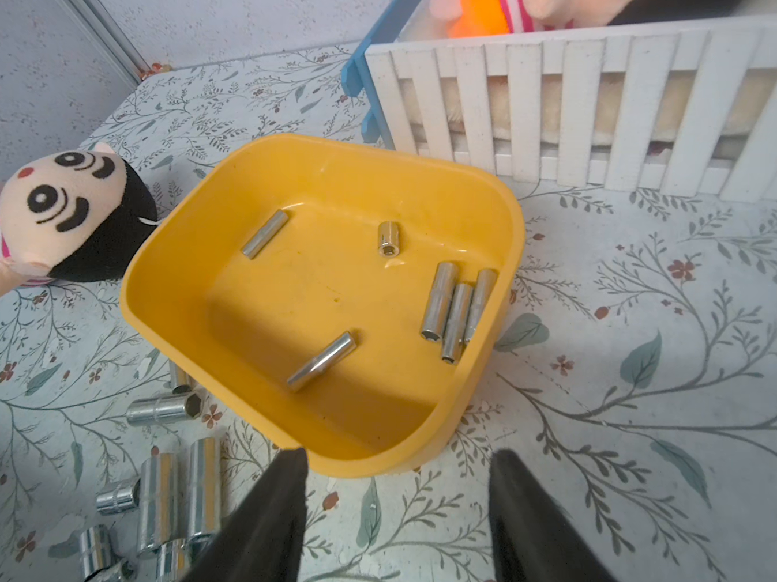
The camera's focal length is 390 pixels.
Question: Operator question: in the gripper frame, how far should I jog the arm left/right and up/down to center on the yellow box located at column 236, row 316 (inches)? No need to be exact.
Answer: left 5 inches / down 3 inches

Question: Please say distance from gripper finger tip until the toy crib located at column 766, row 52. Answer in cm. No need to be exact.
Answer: 23 centimeters

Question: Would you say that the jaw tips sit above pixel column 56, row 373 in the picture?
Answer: no

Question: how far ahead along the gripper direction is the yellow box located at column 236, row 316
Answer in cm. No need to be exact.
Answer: 18 centimeters

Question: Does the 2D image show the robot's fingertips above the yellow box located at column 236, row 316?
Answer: no

